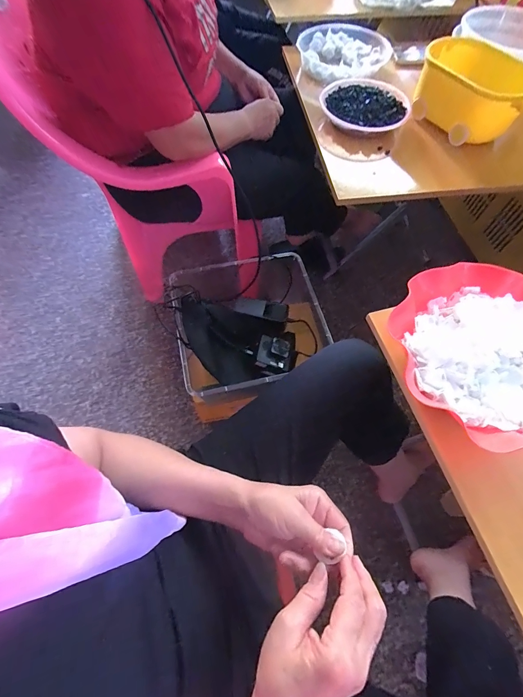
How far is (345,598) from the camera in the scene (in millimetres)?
274

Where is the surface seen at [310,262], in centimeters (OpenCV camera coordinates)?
(19.5, -33.9, 128.3)

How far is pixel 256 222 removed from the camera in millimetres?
865

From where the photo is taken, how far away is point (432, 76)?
0.680m

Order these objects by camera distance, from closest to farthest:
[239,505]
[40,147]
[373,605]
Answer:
[373,605] → [239,505] → [40,147]

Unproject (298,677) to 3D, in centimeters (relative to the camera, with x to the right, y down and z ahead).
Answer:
(2.8, 24.8, 24.5)

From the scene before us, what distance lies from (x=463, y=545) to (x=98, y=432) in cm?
79.0

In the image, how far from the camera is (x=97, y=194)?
1.301 m

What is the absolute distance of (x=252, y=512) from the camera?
34.2cm

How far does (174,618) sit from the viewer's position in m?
0.297

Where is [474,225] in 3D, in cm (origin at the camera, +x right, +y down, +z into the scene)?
(68.5, -39.7, 104.4)

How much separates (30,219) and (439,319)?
1.444m

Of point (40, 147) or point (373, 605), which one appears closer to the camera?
point (373, 605)

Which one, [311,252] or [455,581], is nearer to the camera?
[455,581]

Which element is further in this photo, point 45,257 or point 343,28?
point 45,257

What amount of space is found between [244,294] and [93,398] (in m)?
0.546

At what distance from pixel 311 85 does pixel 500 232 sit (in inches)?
28.80

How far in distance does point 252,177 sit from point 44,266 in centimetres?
79.4

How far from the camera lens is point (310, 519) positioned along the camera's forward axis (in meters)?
0.328

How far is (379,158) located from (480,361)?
0.567m

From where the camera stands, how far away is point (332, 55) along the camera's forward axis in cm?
86.6

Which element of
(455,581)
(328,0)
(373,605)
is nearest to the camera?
(373,605)

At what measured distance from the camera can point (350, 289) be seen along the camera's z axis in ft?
3.708
